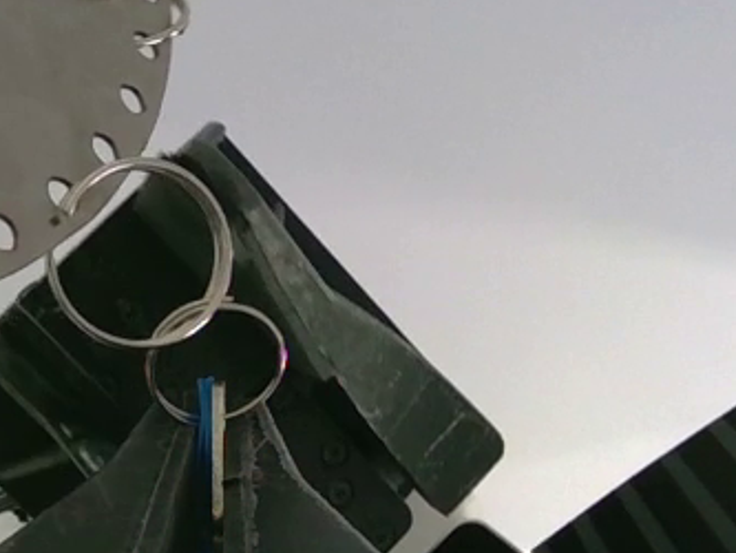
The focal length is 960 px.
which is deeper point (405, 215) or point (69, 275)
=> Point (405, 215).
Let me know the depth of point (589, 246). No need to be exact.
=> 892 millimetres.
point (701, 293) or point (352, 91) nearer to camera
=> Point (352, 91).
